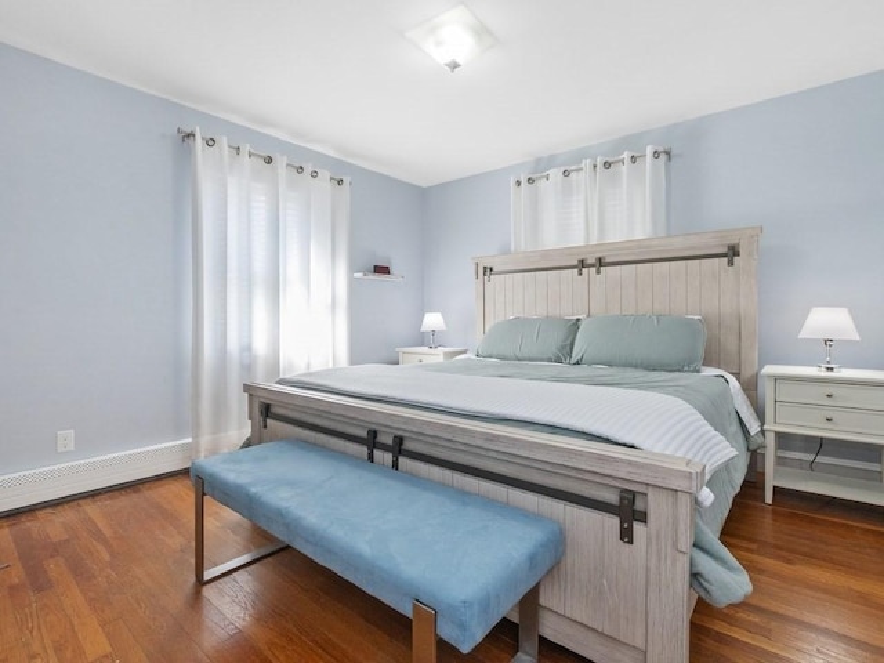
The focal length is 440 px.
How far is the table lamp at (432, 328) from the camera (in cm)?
410.2
